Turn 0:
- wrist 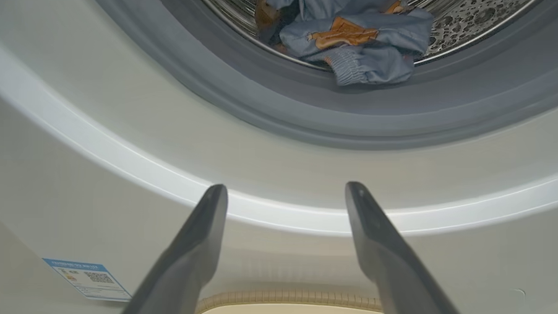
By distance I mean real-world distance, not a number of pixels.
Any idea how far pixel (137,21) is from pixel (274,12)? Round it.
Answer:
My estimate is 0.14 m.
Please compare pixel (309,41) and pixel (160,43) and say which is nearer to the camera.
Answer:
Going with pixel (160,43).
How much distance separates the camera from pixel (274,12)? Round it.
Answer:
I'd say 0.25 m.
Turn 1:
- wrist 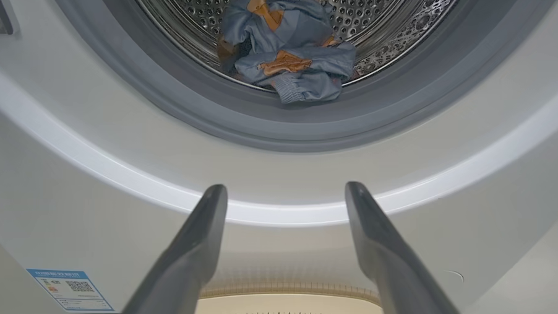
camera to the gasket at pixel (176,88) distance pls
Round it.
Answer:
Estimated at 0.21 m.
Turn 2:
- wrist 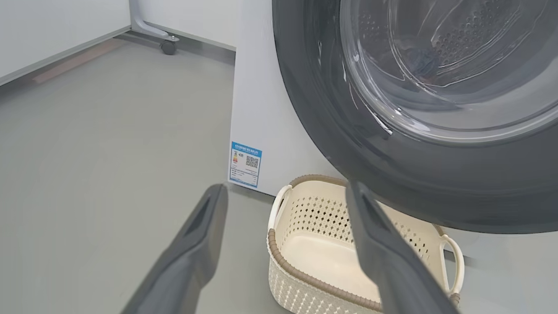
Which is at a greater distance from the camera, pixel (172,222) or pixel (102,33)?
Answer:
Pixel (102,33) is more distant.
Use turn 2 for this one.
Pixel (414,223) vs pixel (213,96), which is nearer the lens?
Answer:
Pixel (414,223) is nearer the lens.
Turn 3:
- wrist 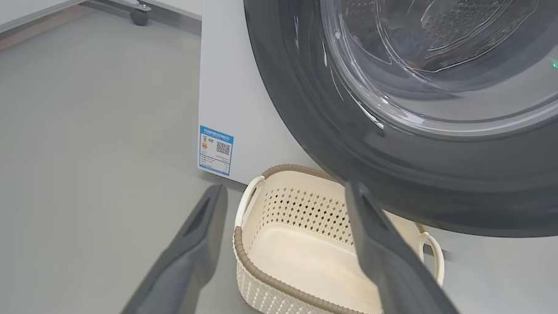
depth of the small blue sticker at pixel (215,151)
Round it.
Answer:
That's 0.53 m.
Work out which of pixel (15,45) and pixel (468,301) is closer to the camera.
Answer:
Going with pixel (468,301).
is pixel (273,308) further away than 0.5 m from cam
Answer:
No.
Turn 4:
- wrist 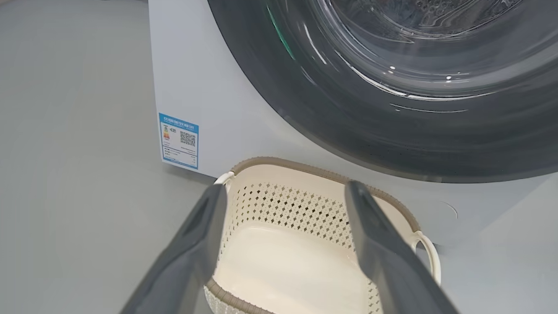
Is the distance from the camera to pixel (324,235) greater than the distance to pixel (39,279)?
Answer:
Yes.
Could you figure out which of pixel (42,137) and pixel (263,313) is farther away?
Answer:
Pixel (42,137), by depth.
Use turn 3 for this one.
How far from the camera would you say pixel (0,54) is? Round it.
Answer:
Roughly 0.69 m.
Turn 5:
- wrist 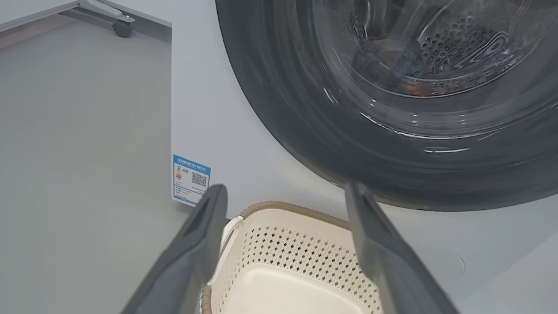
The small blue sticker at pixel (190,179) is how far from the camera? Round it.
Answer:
Close to 0.47 m.
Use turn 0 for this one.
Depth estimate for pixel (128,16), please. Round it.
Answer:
Approximately 0.14 m.
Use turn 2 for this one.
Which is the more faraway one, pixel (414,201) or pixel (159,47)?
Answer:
Pixel (159,47).
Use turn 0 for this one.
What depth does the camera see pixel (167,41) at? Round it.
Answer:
0.15 m or so.
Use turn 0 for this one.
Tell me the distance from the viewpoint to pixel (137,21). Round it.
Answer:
Estimated at 0.14 m.
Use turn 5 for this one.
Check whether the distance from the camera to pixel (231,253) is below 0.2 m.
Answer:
No.
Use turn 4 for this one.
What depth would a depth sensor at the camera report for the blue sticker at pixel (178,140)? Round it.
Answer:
The blue sticker at pixel (178,140) sits about 0.46 m away.
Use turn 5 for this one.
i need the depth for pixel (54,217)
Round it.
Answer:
0.46 m, roughly.
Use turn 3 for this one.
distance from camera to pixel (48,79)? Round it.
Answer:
Looks like 0.67 m.
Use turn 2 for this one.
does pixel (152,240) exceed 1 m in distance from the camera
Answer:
No.
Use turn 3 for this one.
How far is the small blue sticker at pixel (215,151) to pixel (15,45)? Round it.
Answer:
0.64 m
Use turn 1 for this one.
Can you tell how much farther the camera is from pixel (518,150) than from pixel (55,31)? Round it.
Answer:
0.04 m, approximately.
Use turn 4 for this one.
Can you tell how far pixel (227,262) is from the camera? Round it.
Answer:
Depth: 0.44 m.
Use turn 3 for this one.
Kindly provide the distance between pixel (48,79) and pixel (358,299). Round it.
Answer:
The distance is about 0.78 m.
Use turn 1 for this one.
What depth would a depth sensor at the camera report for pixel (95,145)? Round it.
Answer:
Roughly 0.23 m from the viewpoint.
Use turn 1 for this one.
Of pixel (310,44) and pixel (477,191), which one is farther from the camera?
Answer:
Pixel (310,44) is farther.
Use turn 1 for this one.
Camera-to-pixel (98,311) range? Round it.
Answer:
Roughly 0.36 m from the viewpoint.
